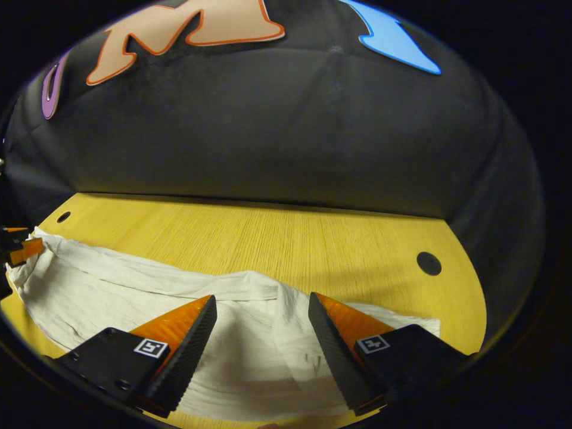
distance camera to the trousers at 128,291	145 millimetres
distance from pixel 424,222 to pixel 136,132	536 millimetres
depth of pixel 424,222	318 millimetres
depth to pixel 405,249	254 millimetres
